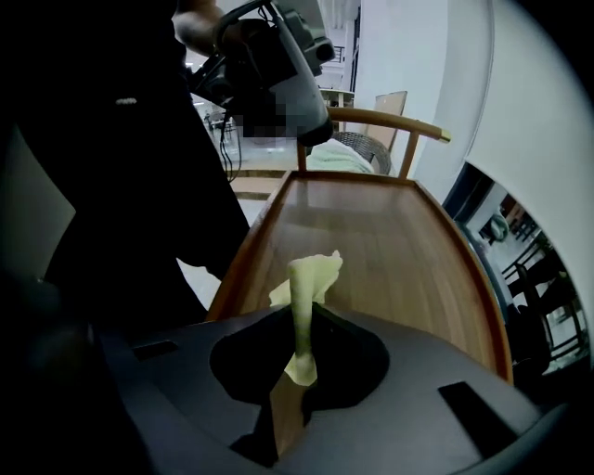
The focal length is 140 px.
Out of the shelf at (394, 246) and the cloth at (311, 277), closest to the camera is the cloth.
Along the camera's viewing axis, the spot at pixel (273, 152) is 179.7 cm out.
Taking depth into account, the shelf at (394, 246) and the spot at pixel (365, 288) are 7.4 cm apart.
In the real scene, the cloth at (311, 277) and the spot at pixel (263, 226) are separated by 10.2 cm, point to point.
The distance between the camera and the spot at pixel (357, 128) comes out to 127.5 cm.
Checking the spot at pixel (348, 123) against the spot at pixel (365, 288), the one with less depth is the spot at pixel (365, 288).
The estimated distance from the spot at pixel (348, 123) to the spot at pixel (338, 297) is 181.9 cm.
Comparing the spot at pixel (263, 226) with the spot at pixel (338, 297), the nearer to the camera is the spot at pixel (338, 297).
